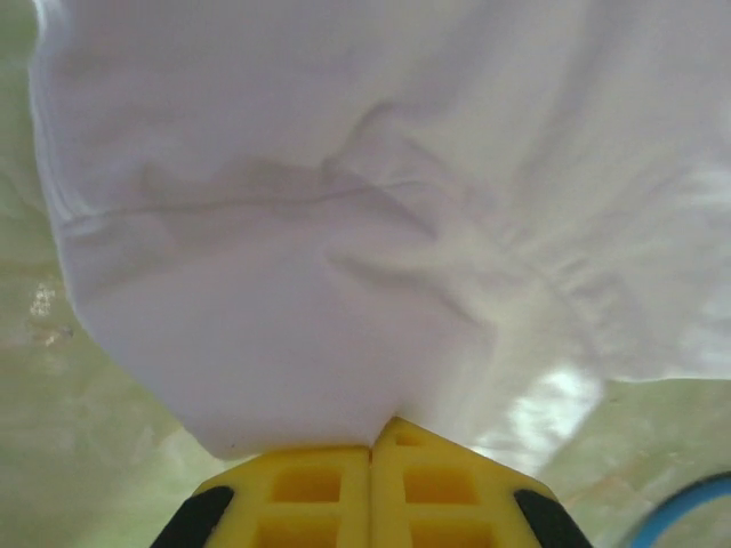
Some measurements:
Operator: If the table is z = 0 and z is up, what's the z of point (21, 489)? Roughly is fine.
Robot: 0 millimetres
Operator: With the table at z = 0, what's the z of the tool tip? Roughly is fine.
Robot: 72 millimetres
